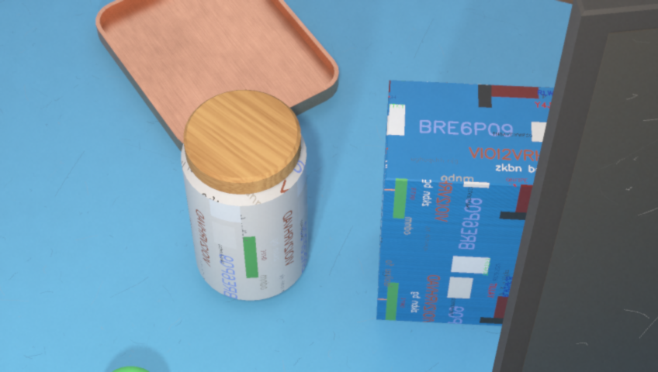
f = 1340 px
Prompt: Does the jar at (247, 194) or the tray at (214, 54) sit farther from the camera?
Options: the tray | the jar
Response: the tray

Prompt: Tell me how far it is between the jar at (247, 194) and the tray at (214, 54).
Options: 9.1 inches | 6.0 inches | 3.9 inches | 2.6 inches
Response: 9.1 inches

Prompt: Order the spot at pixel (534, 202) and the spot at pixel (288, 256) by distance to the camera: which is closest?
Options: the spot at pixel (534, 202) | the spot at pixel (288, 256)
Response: the spot at pixel (534, 202)

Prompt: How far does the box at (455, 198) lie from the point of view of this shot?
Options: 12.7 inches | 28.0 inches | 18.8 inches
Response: 28.0 inches

